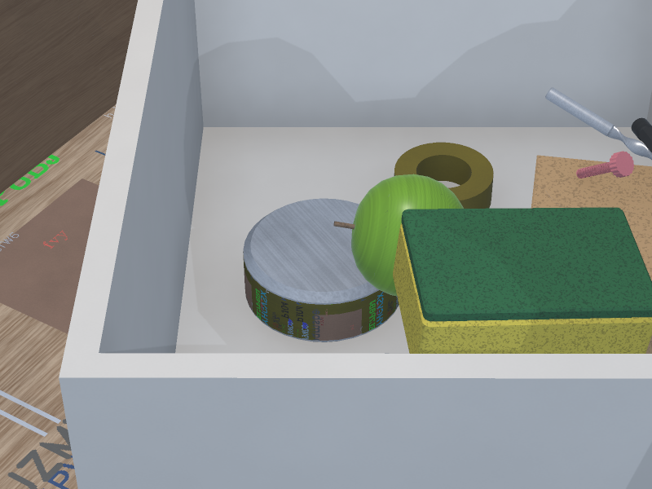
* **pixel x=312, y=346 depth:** 75.3 centimeters.
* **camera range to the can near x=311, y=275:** 74.3 centimeters.
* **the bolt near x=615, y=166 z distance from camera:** 67.7 centimeters.
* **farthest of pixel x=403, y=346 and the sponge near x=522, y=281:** Pixel x=403, y=346.
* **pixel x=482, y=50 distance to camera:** 86.8 centimeters.
